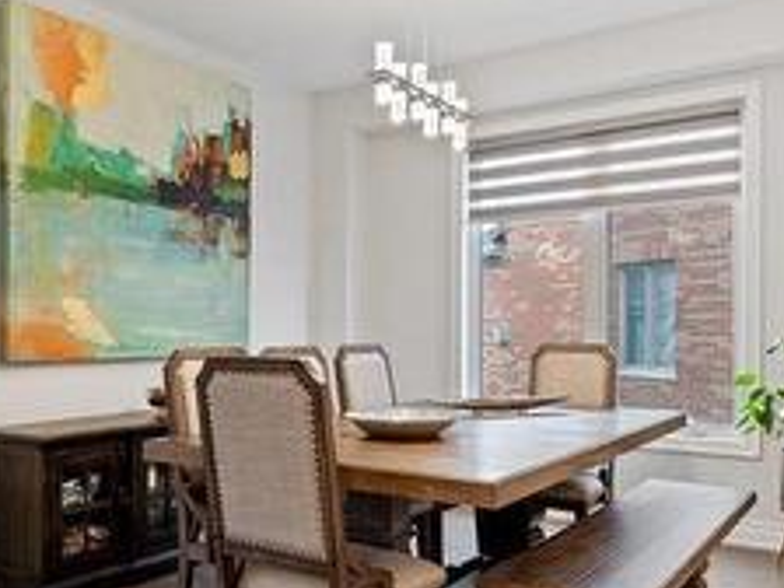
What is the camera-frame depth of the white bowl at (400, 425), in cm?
241.0
